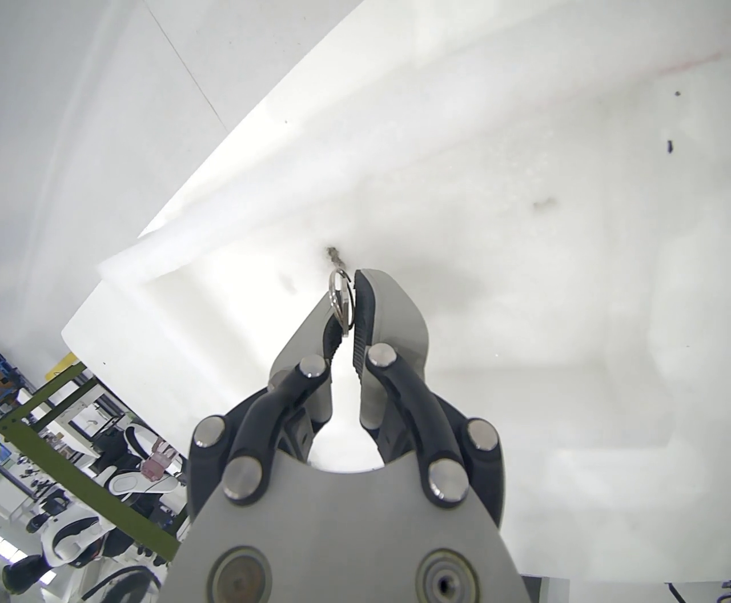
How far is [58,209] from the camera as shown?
129.5 centimetres

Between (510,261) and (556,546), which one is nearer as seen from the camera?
(510,261)

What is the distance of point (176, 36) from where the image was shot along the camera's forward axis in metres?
0.678

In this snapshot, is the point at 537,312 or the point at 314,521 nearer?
the point at 314,521

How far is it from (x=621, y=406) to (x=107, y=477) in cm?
288.7

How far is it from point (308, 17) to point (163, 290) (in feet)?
2.296

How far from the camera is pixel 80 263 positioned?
1.463 meters

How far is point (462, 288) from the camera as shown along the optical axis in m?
0.141

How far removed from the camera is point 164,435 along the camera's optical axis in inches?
20.98

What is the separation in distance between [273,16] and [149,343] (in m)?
0.757

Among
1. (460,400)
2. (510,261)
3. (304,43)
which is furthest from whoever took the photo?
(304,43)

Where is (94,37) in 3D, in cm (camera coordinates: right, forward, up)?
(-81.0, 75.1, 80.3)

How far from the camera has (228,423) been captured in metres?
0.073

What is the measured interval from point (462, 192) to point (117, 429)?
3.392 metres

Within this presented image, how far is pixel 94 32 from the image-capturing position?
2.430ft

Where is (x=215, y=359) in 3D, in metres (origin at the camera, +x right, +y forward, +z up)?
(-0.147, 0.291, -0.073)

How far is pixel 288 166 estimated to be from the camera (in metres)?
0.143
